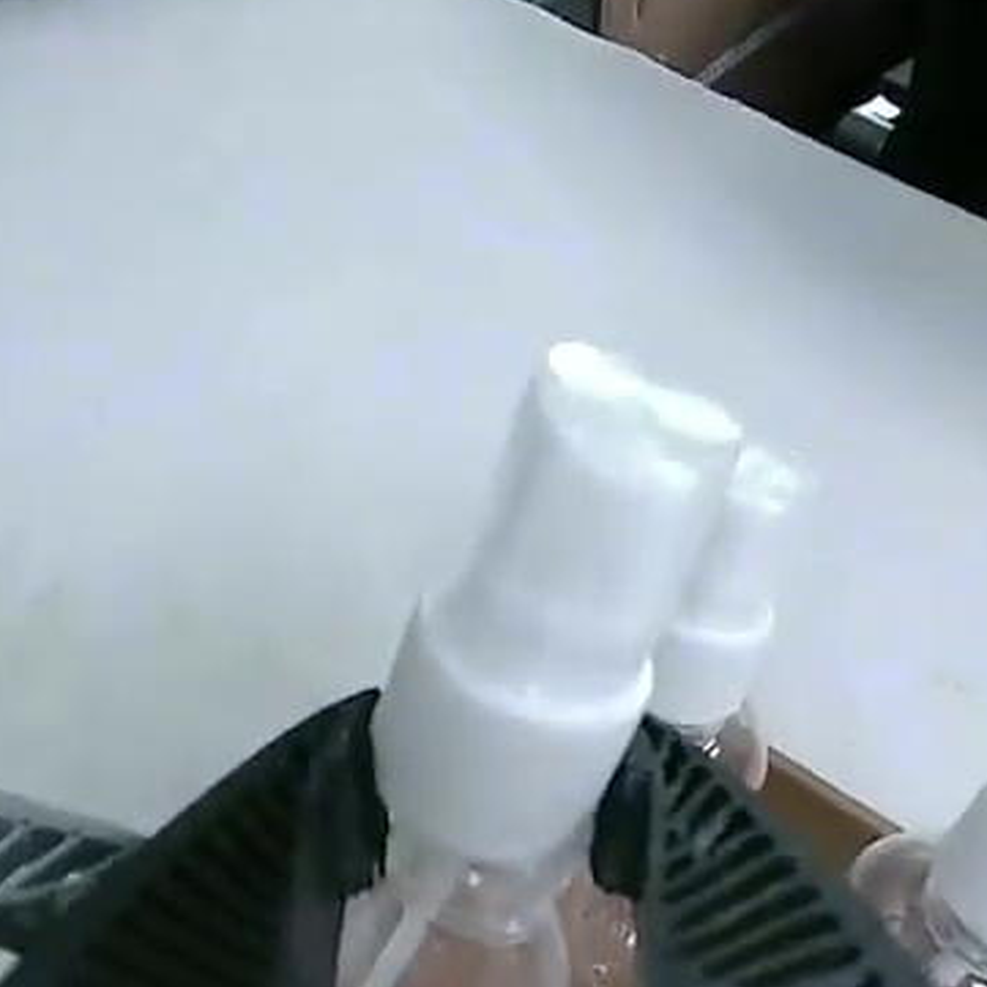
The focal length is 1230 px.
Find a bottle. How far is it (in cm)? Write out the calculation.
Pixel: (515, 698)
Edge pixels: (375, 750), (589, 816)
Size in pixels = √((589 − 375)² + (816 − 750)²) = 224 px
Actual size ≈ 2.3 cm
Depth = focal length × actual size / size in pixels = 1230 × 2.3 / 224 = 12.6 cm
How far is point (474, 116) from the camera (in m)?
0.465
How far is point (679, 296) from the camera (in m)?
0.417
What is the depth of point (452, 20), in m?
0.501
